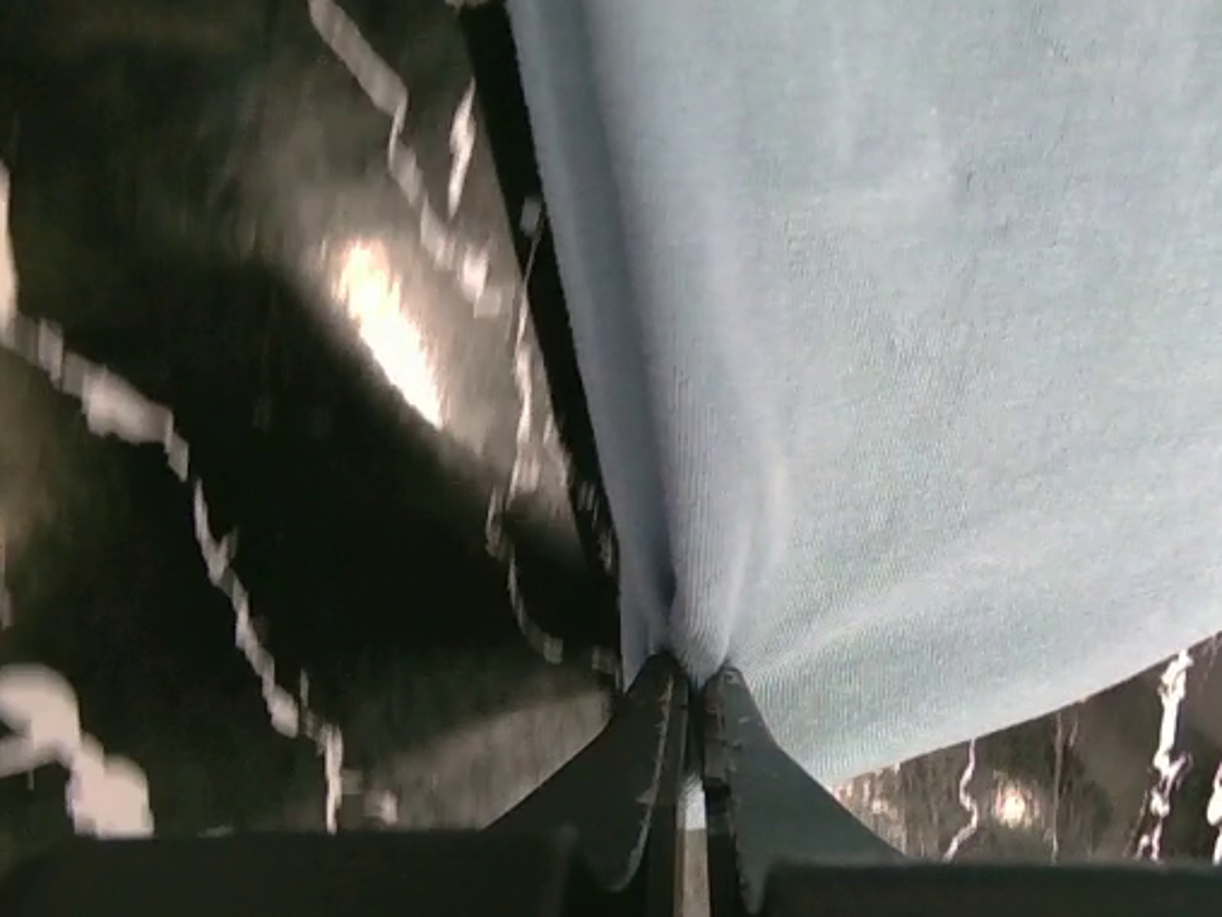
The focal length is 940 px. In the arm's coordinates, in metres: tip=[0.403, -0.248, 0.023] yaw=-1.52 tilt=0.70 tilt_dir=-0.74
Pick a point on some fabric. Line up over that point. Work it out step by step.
Fabric: pixel (1025, 318)
Spot straight below the gripper: (668, 662)
Offset right in the picture ≈ 0.074 m
Offset up in the picture ≈ 0.052 m
Picture right, in the arm's axes = (cos(yaw), sin(yaw)) = (cos(-1.52), sin(-1.52)) = (0.051, -0.999)
Picture up, in the arm's axes = (-sin(yaw), cos(yaw)) = (0.999, 0.051)
Move = offset right · picture right + offset up · picture up = 0.074 · (0.051, -0.999) + 0.052 · (0.999, 0.051) = (0.056, -0.071) m
Goal = tip + move = (0.403, -0.248) + (0.056, -0.071) = (0.459, -0.319) m
Length of the move = √(0.056² + (-0.071)²) = 0.090 m
Lined up already (within 0.02 m)? 0.090 ≥ 0.02, so no
